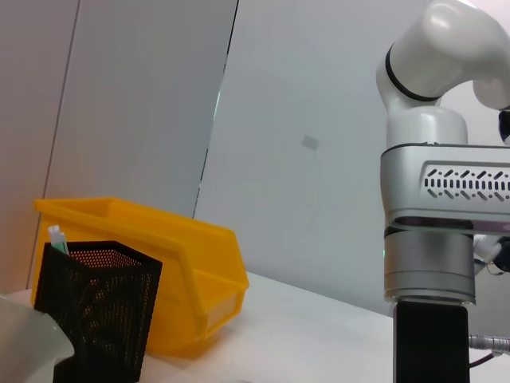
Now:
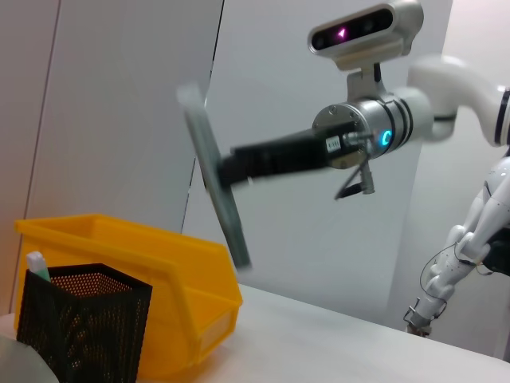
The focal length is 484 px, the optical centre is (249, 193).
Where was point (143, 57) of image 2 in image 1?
[159, 47]
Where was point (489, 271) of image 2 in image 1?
[500, 271]
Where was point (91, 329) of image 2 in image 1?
[104, 299]
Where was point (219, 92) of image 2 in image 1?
[233, 83]
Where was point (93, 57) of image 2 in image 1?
[112, 46]
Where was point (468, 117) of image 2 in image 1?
[484, 116]
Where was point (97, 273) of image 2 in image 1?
[111, 250]
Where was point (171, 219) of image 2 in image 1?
[183, 207]
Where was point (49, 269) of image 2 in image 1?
[67, 243]
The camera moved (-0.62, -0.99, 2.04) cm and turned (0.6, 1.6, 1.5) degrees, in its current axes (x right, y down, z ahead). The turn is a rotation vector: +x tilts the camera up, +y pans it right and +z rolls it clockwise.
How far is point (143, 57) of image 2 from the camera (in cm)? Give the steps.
Same point in image 1: (159, 47)
Lens distortion: small
Corrected for the turn = (159, 47) rotated by (-0.6, -1.6, -1.5) degrees = (141, 54)
Shift in y = 54 − 57 = -3 px, too small to triangulate
Estimated depth ≈ 71.5 cm
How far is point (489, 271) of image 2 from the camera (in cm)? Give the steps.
Same point in image 1: (500, 271)
Lens distortion: small
Corrected for the turn = (500, 271) rotated by (-0.6, -1.6, -1.5) degrees = (485, 269)
Shift in x = 485 − 489 = -4 px, too small to triangulate
Estimated depth ≈ 231.2 cm
